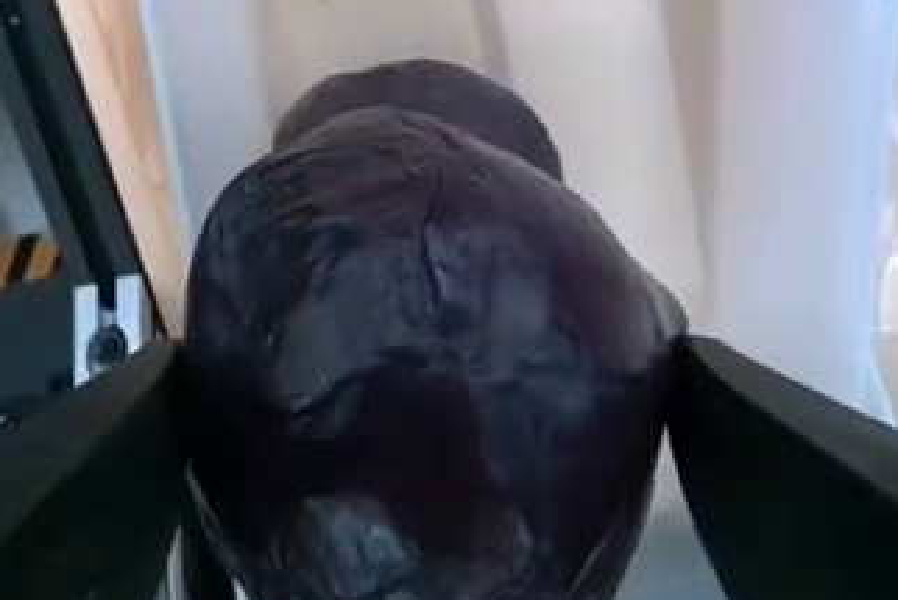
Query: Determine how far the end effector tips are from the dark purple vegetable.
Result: 2 centimetres
